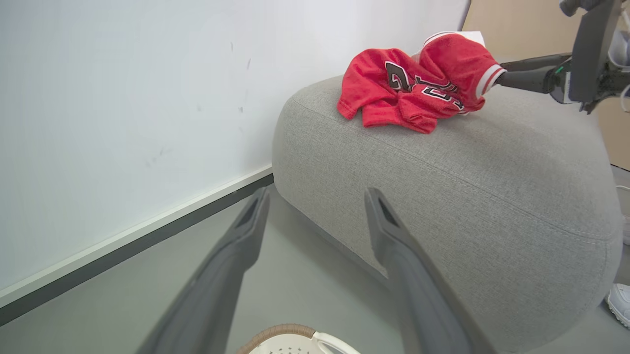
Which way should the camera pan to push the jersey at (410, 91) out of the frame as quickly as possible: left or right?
left
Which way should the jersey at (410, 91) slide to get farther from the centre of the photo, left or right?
right
